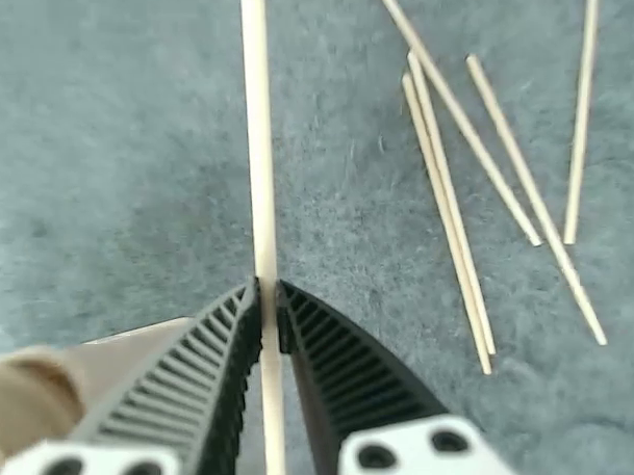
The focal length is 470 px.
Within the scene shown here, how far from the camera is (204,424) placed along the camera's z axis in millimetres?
83

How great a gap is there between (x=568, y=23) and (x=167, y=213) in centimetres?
28.1

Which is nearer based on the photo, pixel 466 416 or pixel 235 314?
pixel 235 314

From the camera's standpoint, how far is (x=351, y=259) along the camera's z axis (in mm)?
296

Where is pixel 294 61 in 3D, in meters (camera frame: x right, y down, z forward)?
(-0.015, -0.118, 0.315)

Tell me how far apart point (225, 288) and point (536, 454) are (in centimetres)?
21.0

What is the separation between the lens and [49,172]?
0.320 meters

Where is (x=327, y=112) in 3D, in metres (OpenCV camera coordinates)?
(0.007, -0.081, 0.306)

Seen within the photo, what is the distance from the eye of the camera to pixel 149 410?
87 mm

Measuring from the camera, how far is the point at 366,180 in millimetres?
300

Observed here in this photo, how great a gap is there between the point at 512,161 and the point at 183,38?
0.233 meters

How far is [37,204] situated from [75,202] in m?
0.027

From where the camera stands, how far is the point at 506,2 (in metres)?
0.307

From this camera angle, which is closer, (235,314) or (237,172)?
(235,314)

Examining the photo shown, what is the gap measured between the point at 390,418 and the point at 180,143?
0.268 m

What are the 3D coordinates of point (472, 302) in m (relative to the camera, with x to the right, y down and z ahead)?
(0.094, 0.040, 0.287)

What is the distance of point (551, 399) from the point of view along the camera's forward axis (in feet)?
0.912

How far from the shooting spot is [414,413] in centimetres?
8.7

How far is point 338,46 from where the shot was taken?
31.5cm

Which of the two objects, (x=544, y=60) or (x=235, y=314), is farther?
(x=544, y=60)

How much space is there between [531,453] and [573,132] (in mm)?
193
